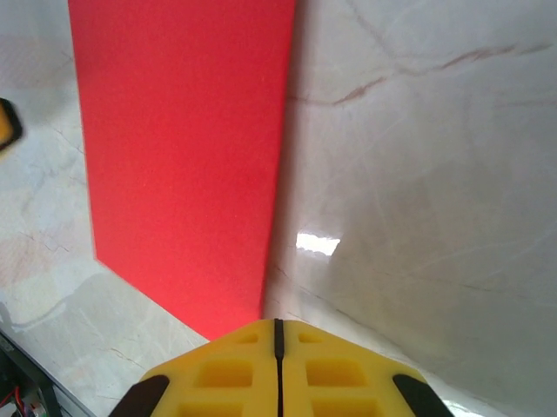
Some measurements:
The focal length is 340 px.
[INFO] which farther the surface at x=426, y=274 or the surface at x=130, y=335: The surface at x=130, y=335.
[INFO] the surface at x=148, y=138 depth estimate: 13 cm.
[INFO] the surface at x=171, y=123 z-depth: 12 cm.
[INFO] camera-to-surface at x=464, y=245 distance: 7 cm.
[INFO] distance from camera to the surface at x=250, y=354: 7 cm.
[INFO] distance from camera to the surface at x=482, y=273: 7 cm.
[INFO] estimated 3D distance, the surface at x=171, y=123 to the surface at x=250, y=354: 8 cm.
